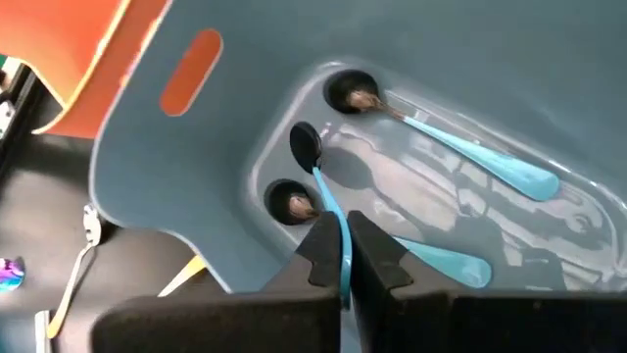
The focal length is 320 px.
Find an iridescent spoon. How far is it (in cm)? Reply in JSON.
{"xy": [351, 89], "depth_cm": 23.6}
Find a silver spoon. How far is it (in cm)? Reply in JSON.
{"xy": [92, 224], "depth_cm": 35.4}
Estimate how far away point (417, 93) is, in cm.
21.6
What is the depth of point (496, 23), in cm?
14.0
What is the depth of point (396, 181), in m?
0.219
